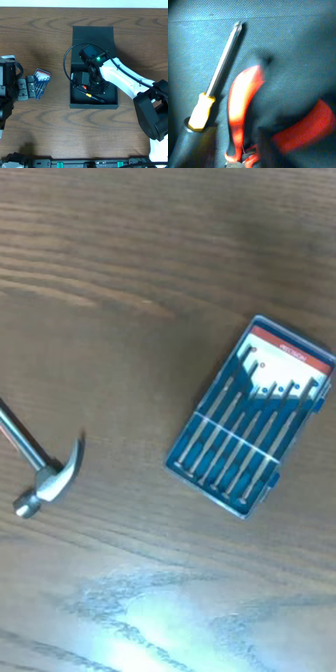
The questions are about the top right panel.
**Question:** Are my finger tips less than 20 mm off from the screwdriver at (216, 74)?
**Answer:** No

